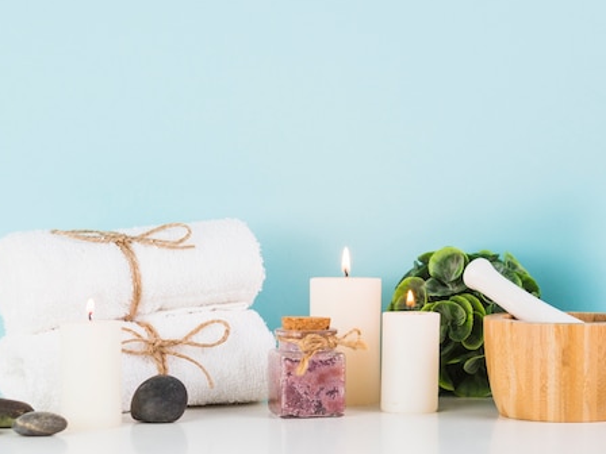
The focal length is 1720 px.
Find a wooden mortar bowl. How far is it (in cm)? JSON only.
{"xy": [566, 366], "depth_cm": 121.2}
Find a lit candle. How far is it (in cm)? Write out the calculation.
Pixel: (349, 316)
Edges: (344, 249), (372, 404)
Span in pixels = sqrt((372 - 344)^2 + (404 - 249)^2) = 158 px
True span: about 12.0 cm
Depth = focal length * true span / span in pixels = 1720 * 12.0 / 158 = 130.6 cm
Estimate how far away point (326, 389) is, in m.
1.242
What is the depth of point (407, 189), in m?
1.451
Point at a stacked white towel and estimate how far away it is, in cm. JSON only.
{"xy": [165, 303], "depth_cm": 129.7}
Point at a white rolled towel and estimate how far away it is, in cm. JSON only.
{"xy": [221, 360], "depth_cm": 129.2}
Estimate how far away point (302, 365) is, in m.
1.227
